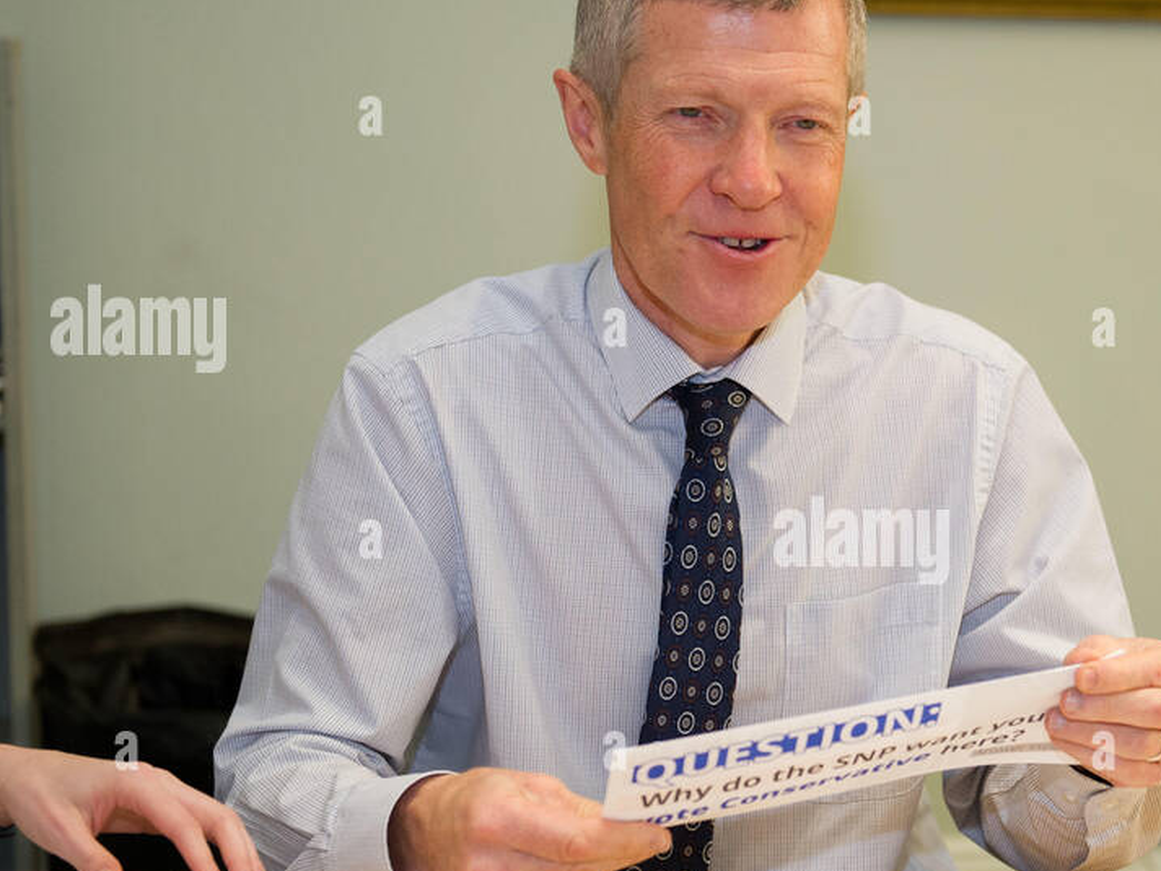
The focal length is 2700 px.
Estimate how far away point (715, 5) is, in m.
1.462
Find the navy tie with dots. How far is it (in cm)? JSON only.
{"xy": [686, 660], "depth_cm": 149.2}
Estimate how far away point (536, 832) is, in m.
1.222
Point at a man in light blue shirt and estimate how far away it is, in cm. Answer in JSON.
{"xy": [580, 482], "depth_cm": 151.6}
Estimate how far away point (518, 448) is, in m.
1.516
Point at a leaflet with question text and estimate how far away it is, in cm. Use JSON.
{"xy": [837, 751], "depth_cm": 119.8}
